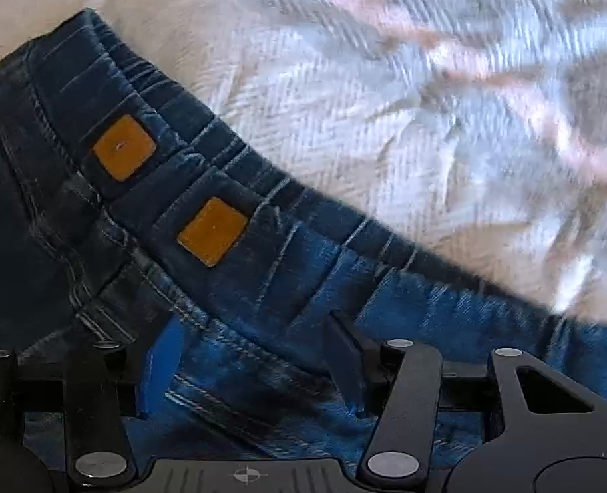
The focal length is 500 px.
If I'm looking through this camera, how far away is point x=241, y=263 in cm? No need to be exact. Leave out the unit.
20

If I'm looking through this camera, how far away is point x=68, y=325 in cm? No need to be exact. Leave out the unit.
20

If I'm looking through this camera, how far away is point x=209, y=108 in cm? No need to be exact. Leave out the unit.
23

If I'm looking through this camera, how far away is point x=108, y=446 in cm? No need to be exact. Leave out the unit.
6

